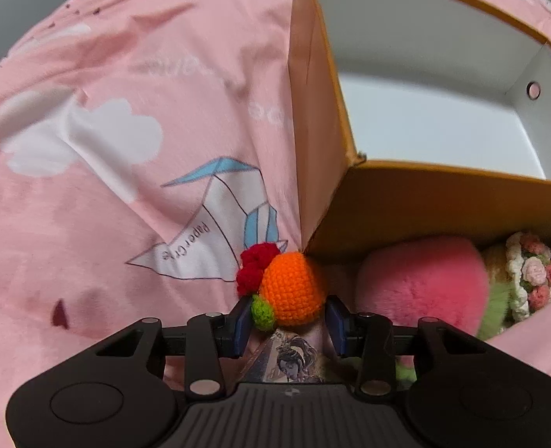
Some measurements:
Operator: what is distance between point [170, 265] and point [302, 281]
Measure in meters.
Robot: 0.076 meters.
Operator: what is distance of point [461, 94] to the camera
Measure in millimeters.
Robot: 278 millimeters.
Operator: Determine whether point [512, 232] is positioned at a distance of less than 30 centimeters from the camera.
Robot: Yes.
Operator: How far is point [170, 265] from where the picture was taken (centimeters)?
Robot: 15.9 centimeters.
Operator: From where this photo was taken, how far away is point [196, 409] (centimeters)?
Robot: 5.2 centimeters.
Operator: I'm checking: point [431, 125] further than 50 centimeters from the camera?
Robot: No.
